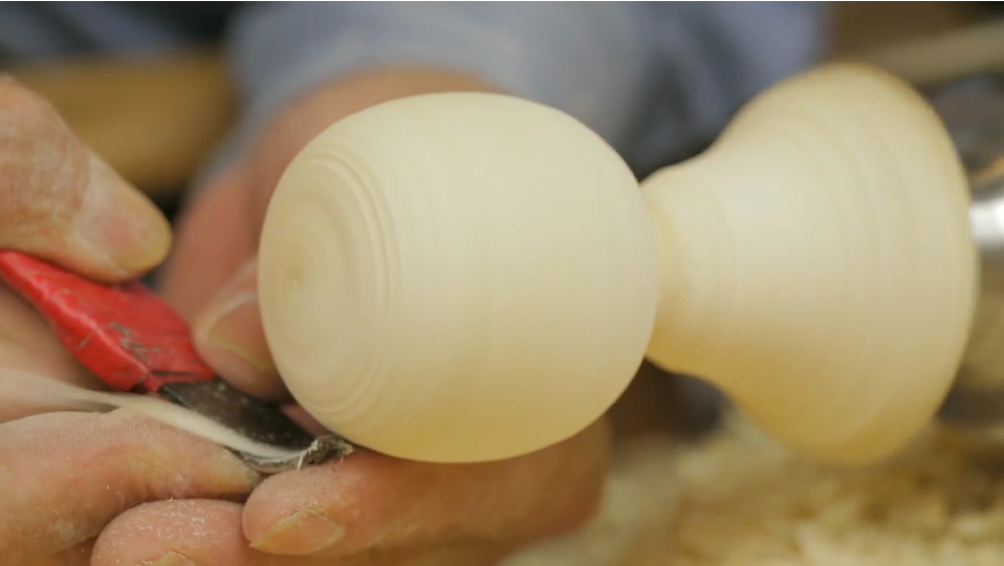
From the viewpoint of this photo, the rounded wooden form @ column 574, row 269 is 21.2 centimetres away.
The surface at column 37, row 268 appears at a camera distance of 23.0 centimetres.
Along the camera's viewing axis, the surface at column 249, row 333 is 24.0 centimetres out.
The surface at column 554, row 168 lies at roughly 21.6 centimetres from the camera.
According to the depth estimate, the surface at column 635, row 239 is 21.9 centimetres from the camera.
